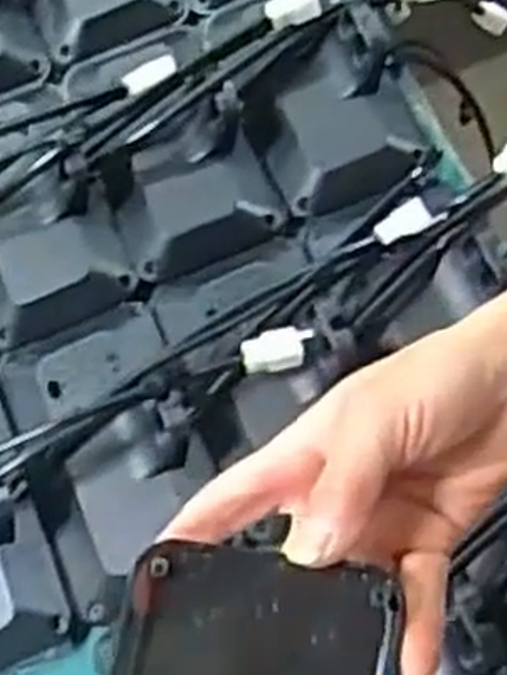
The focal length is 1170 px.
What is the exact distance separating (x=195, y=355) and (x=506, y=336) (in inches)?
9.41

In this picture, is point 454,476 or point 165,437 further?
point 165,437

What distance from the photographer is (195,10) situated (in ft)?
2.445

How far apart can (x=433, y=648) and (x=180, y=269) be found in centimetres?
35.2

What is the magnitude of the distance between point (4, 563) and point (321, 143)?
0.951ft

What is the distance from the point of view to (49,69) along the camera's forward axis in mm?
739

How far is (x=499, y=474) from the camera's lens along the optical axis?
0.414m

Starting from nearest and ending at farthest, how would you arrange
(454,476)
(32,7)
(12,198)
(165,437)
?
1. (454,476)
2. (165,437)
3. (12,198)
4. (32,7)

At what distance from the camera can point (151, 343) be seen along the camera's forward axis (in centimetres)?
64.9

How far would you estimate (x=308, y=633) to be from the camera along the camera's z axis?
39.4 cm

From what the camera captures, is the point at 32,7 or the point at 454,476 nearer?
the point at 454,476

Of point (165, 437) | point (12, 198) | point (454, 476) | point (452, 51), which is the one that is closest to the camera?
point (454, 476)

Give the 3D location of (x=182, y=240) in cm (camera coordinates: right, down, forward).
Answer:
(-4.1, -5.6, 67.7)

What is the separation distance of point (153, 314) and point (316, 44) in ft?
0.613

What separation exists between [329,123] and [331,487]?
345 millimetres

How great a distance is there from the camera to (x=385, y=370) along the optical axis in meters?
0.410

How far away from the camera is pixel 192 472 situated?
631mm

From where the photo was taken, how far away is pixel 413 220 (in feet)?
2.071

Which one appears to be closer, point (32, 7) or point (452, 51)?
point (32, 7)

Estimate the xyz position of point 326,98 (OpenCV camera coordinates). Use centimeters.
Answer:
(4.3, -14.2, 68.4)

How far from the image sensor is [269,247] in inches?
26.67

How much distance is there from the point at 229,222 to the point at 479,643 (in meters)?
0.275

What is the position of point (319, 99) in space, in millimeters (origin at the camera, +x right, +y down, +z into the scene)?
(39, -141, 684)
